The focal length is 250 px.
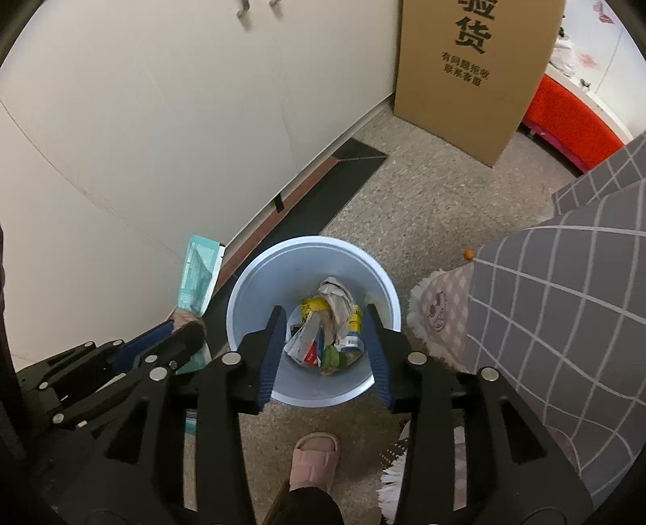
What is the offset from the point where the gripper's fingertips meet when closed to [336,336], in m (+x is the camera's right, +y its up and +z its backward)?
(0.023, -0.142, -0.358)

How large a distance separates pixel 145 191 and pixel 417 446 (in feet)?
1.44

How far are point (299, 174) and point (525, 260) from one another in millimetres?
622

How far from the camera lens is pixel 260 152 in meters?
0.49

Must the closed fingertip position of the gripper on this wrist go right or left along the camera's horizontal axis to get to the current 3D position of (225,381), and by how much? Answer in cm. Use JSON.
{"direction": "left", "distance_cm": 3.1}

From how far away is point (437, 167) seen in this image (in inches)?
28.56

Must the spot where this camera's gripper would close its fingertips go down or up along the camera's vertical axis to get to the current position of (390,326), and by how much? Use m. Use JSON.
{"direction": "down", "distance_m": 0.069}

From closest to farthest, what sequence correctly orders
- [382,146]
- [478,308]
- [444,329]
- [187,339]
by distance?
[187,339]
[478,308]
[444,329]
[382,146]

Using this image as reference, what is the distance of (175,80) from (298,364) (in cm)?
56.6

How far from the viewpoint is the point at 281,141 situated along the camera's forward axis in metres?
0.52

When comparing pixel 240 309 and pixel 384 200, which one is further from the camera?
pixel 384 200

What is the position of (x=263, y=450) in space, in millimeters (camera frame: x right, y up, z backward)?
(-151, -497, -452)

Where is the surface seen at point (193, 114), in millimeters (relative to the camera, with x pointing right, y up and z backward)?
(-207, 212, -311)

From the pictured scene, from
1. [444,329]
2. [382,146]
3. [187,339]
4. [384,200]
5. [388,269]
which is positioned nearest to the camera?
[187,339]

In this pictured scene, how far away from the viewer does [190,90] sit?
0.912 feet

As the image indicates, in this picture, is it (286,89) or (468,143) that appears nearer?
(286,89)

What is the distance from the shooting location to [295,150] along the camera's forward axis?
58.5 centimetres

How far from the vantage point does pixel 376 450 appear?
0.43 meters

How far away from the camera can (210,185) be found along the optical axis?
0.44 meters

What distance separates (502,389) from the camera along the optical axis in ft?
0.18

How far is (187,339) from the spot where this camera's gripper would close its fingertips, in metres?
0.08

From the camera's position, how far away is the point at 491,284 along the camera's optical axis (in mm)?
181

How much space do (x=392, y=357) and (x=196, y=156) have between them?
42.8 cm

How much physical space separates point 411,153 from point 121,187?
2.623 ft

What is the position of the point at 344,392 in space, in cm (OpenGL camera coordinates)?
(2.5, -19.0, -29.1)

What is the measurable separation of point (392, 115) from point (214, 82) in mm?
737

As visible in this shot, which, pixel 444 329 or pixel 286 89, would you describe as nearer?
pixel 444 329
